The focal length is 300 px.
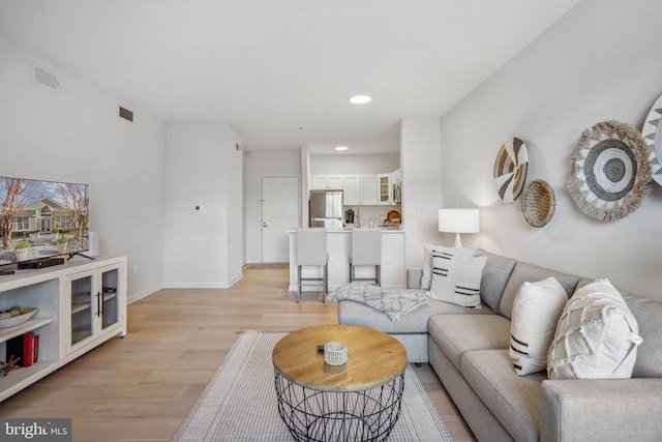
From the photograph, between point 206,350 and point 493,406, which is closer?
point 493,406

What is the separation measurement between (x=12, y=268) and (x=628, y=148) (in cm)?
395

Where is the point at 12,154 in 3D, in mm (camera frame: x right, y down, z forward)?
(-2572, -535, 2408)

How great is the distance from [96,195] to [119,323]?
1.47 metres

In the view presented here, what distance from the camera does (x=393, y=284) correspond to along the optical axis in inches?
171

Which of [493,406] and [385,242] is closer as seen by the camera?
[493,406]

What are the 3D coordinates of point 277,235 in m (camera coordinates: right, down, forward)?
(-1.21, 0.33, 6.74)

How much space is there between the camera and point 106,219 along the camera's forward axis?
336 centimetres

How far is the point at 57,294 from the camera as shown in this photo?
2.07 metres

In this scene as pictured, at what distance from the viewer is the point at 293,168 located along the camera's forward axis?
6660 millimetres

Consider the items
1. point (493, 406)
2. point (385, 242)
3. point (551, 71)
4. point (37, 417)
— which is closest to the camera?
point (493, 406)

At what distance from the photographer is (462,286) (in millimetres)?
2352

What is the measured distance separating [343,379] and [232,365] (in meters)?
1.37

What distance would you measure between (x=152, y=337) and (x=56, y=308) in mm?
878

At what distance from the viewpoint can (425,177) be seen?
14.4ft

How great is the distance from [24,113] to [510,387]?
388cm

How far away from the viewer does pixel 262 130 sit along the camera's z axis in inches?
195

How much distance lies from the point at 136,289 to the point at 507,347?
419 cm

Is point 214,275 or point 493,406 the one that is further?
point 214,275

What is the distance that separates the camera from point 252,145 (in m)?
6.02

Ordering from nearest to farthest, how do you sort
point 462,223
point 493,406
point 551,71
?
point 493,406 < point 551,71 < point 462,223

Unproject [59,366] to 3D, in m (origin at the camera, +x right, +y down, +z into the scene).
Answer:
(-1.90, 1.02, 2.08)

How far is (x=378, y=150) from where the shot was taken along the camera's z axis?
253 inches
